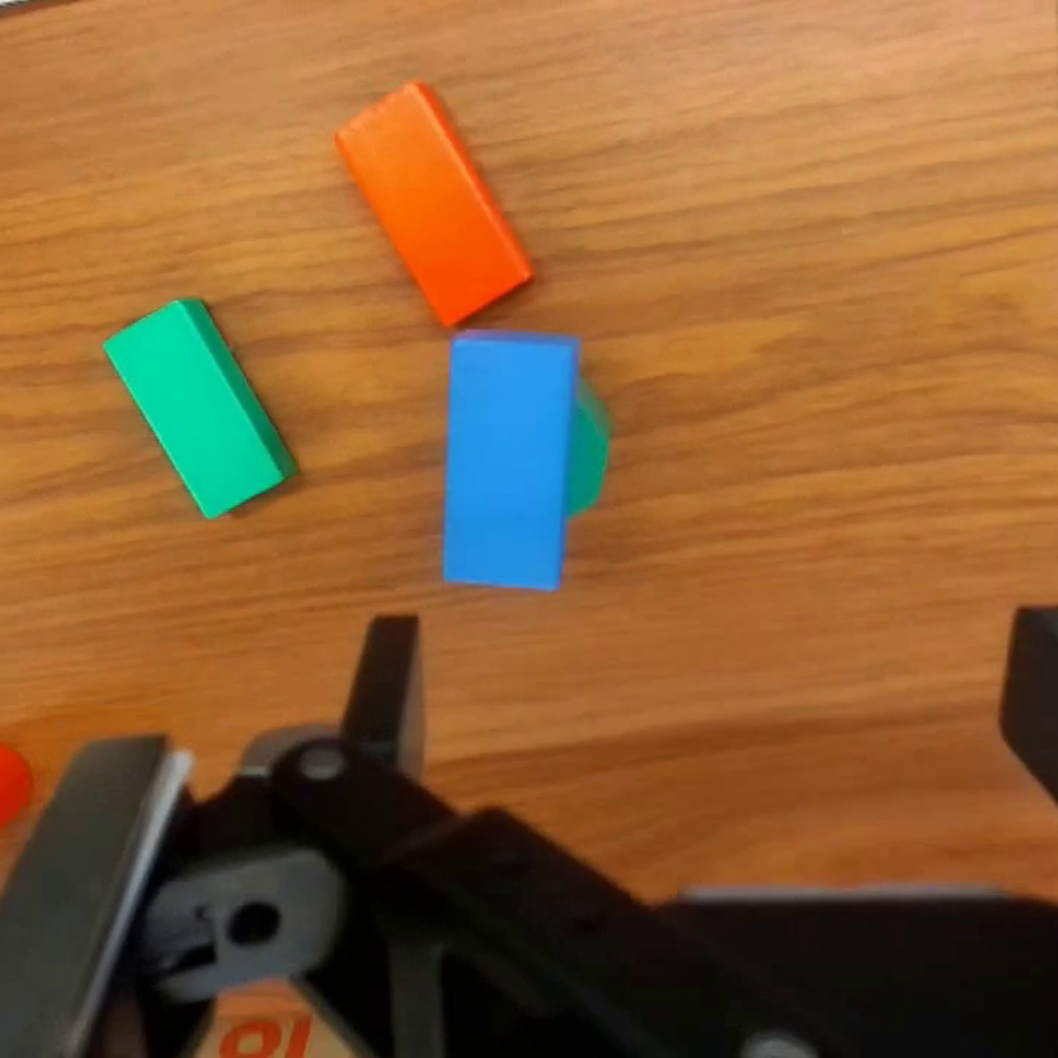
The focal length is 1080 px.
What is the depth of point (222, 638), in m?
0.358
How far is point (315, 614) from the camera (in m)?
0.352
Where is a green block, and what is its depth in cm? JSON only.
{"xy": [174, 362], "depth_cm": 31.3}
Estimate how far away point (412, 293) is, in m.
0.320
